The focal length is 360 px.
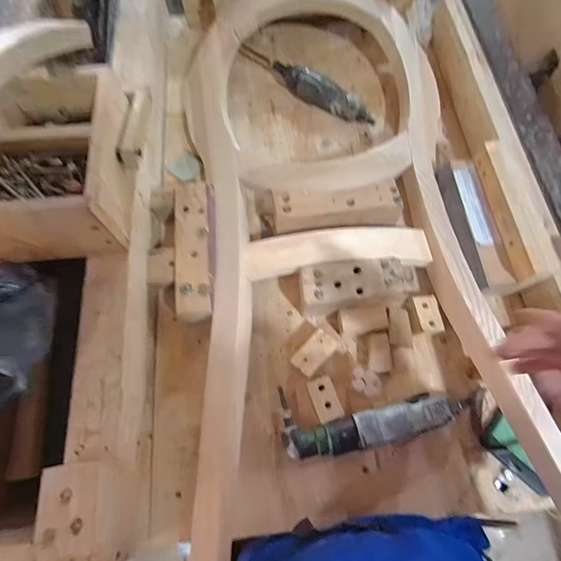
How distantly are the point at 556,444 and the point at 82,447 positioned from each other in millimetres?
511

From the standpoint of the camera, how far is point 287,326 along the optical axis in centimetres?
55.5

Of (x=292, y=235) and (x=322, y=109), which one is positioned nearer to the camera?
(x=292, y=235)

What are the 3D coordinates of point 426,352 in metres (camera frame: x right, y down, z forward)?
(0.217, 0.107, 0.532)

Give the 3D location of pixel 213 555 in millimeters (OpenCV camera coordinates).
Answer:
(-64, 260, 338)

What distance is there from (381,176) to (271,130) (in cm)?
24.9

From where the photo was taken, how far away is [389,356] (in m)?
0.53

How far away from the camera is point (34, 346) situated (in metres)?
0.38

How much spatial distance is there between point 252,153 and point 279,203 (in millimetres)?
168

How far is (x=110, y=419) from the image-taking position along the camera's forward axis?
0.40 metres

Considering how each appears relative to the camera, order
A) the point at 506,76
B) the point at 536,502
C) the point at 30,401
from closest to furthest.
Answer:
1. the point at 536,502
2. the point at 30,401
3. the point at 506,76

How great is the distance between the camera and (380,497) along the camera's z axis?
46.9 cm

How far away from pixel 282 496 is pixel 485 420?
29.8 centimetres

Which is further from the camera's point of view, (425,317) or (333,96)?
(333,96)

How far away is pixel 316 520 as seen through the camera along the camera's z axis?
18.15 inches

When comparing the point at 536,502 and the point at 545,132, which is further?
the point at 545,132

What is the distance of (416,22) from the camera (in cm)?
79.6

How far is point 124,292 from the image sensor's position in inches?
18.04

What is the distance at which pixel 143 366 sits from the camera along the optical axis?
48.7 centimetres

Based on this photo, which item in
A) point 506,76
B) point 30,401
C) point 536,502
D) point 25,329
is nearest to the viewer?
point 25,329

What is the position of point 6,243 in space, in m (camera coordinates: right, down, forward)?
(-0.319, -0.044, 0.417)

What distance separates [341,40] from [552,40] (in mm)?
408

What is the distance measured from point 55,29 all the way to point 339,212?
461mm
